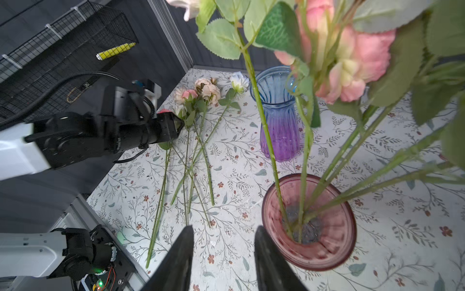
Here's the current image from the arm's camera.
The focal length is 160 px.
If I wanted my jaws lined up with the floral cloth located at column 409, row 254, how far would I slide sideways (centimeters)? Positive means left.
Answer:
-34.0
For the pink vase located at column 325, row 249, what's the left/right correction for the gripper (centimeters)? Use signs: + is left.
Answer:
-11.4
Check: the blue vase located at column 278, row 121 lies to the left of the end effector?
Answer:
no
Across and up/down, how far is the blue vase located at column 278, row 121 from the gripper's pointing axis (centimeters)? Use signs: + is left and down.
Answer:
-11.7, 3.0
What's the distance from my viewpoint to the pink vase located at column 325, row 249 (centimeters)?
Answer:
17.9
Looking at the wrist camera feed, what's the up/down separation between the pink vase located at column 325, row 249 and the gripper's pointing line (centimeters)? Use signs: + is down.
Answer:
9.2
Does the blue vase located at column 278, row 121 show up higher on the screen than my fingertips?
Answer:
yes
